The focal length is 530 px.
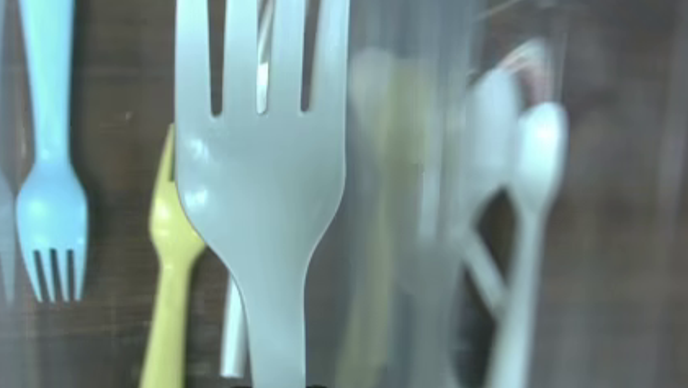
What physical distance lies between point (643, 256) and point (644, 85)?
3.84 inches

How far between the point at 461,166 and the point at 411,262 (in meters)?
0.05

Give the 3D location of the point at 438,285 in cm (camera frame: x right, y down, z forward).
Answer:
(4.7, 4.7, 27.4)

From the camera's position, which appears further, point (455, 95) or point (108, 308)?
point (455, 95)

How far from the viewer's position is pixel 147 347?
8.73 inches

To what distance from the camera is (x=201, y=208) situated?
3.26 inches

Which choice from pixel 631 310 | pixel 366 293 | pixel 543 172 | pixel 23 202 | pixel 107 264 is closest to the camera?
pixel 23 202

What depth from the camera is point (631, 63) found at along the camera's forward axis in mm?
315

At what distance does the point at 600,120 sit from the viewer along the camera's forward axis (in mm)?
309

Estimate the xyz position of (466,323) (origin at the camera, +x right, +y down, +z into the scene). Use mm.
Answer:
(63, 68, 283)

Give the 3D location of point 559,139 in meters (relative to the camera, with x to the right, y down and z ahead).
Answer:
(0.114, -0.028, 0.300)

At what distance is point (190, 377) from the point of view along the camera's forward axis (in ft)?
0.75

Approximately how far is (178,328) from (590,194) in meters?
0.23

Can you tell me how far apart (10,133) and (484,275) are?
0.757 feet

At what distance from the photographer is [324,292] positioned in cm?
25.1

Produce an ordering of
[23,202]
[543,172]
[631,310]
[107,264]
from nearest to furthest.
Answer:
[23,202]
[107,264]
[543,172]
[631,310]

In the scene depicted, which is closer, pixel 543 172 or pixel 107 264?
pixel 107 264

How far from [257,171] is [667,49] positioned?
0.32 m

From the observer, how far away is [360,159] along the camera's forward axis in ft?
0.83

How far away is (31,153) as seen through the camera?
7.88 inches

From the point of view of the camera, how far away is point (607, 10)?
30.5cm

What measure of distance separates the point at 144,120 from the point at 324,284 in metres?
0.11

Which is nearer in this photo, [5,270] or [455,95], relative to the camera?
[5,270]
